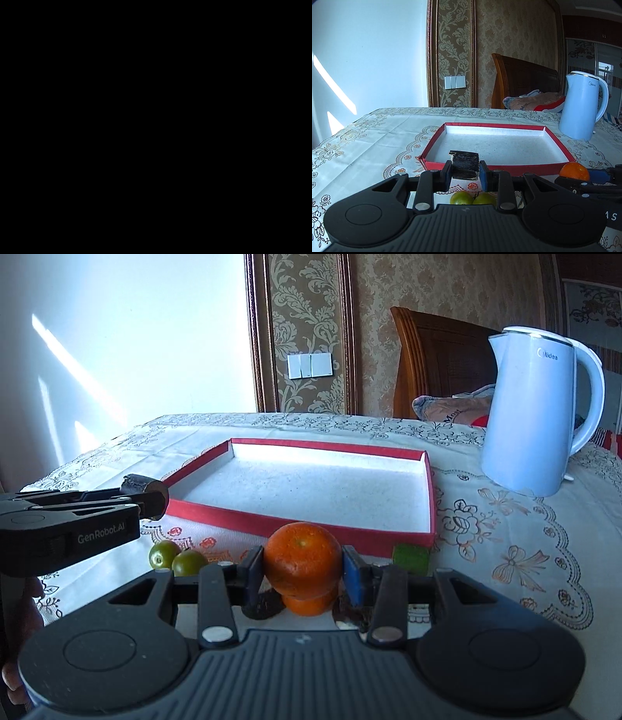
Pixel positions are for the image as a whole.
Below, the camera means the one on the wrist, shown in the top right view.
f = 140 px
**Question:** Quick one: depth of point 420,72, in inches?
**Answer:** About 34.3 in.

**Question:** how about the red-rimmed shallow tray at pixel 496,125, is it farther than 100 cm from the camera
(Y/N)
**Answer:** N

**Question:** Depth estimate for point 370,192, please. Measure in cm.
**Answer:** Looks like 6.1 cm.

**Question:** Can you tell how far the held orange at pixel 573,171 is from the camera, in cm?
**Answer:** Looks like 13.8 cm.

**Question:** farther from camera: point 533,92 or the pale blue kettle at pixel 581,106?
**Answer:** Looks like point 533,92.

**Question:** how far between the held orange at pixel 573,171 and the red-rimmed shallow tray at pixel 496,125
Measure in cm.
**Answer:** Somewhere around 29.7 cm.

